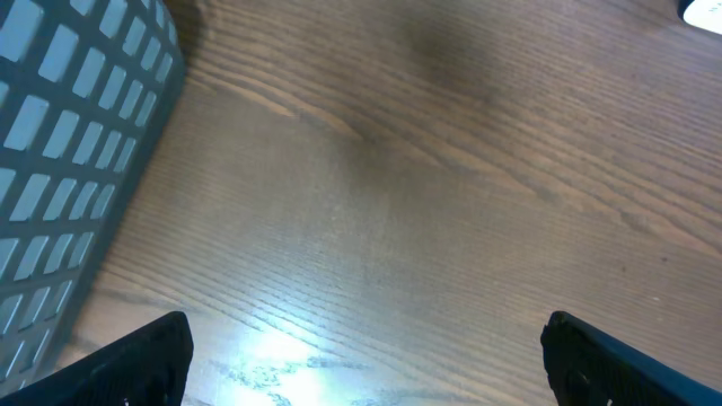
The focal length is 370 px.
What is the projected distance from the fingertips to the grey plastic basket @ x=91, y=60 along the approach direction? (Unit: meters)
The grey plastic basket @ x=91, y=60 is 0.137 m ahead.

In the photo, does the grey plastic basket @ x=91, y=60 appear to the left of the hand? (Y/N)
Y

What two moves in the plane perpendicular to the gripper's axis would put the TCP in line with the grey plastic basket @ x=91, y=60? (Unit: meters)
Move the gripper 0.145 m to the left and 0.056 m up.

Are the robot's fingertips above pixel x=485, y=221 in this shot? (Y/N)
N.

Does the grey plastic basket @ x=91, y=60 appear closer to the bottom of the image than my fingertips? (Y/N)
N.

